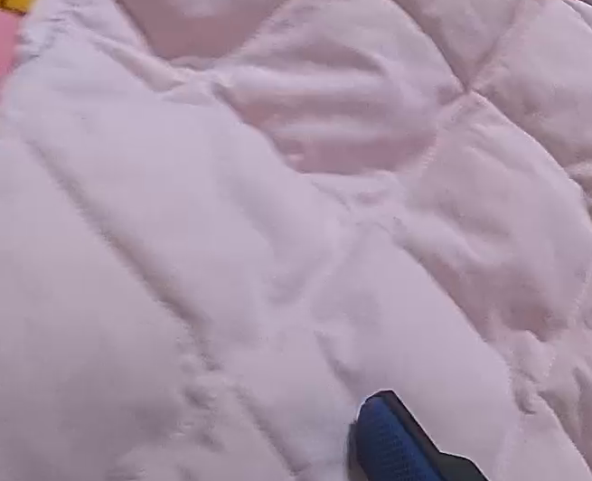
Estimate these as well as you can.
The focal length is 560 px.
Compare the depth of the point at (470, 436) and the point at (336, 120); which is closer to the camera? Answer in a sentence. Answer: Of the point at (470, 436) and the point at (336, 120), the shallower in depth is the point at (470, 436).
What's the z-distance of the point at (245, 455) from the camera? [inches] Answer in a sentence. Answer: Measured from the camera, the point at (245, 455) is 4.4 in away.
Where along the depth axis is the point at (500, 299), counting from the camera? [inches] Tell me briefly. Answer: The point at (500, 299) sits 5.8 in from the camera.
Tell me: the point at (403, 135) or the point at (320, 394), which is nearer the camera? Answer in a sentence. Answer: Between the point at (320, 394) and the point at (403, 135), the nearer to the camera turns out to be the point at (320, 394).
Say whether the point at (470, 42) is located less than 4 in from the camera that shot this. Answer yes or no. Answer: no
